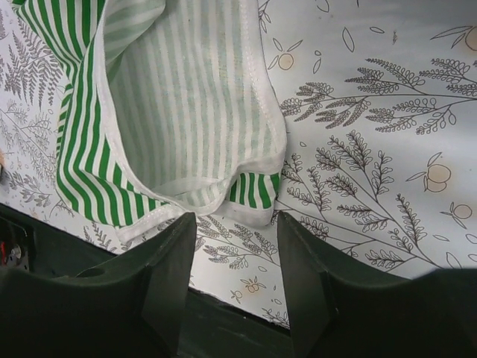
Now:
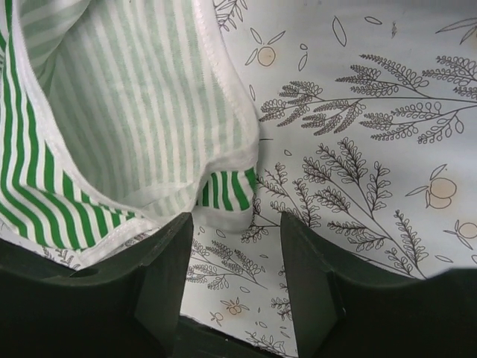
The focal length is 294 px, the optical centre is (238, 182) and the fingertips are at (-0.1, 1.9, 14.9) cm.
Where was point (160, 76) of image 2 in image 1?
[206, 85]
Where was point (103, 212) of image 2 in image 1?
[142, 198]
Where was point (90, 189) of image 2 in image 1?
[135, 180]
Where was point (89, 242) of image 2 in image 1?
[127, 221]
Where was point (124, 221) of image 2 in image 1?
[158, 206]
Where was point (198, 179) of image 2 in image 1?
[229, 178]
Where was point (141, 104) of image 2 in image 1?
[187, 106]
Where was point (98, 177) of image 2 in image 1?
[140, 164]
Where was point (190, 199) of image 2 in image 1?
[220, 194]
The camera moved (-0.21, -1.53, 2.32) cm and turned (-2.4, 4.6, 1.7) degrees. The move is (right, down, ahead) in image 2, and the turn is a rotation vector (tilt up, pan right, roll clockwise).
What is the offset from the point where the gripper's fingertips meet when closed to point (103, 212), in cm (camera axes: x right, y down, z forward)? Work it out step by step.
In image 1: (142, 198)
Lens distortion: small
Corrected for the turn = (142, 198) rotated by (2.4, -4.6, -1.7) degrees = (116, 189)
Disparity in y = 189 − 212 = -23 px
Pixels from centre = 189 − 182 = 7 px
Depth = (focal length × move down − pixels from centre × move ahead) ÷ disparity = (294 × (-1.53) − 7 × 2.32) ÷ (-23) = (-449.82 − 16.24) ÷ (-23) = -466.06 ÷ (-23) = 20.3 cm
Right of the camera = (x − centre x) × depth ÷ focal length = (103 − 238) × 20.3 ÷ 294 = -9.3 cm
Down from the camera = (y − centre y) × depth ÷ focal length = (212 − 182) × 20.3 ÷ 294 = 2.1 cm
From the fingertips = (right, down, depth) − fingertips = (-9.3, 2.1, 20.3) − (-0.1, 1.9, 14.9) = (-9.2, 0.2, 5.4) cm
Is that point where the fingertips would close? no
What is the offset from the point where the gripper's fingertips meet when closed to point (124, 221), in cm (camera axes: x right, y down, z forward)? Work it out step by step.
In image 1: (158, 206)
Lens distortion: small
Corrected for the turn = (158, 206) rotated by (2.4, -4.6, -1.7) degrees = (133, 197)
Disparity in y = 197 − 221 = -24 px
Pixels from centre = 197 − 182 = 15 px
Depth = (focal length × move down − pixels from centre × move ahead) ÷ disparity = (294 × (-1.53) − 15 × 2.32) ÷ (-24) = (-449.82 − 34.8) ÷ (-24) = -484.62 ÷ (-24) = 20.2 cm
Right of the camera = (x − centre x) × depth ÷ focal length = (124 − 238) × 20.2 ÷ 294 = -7.8 cm
Down from the camera = (y − centre y) × depth ÷ focal length = (221 − 182) × 20.2 ÷ 294 = 2.7 cm
From the fingertips = (right, down, depth) − fingertips = (-7.8, 2.7, 20.2) − (-0.1, 1.9, 14.9) = (-7.7, 0.8, 5.3) cm
Is that point where the fingertips would close? no
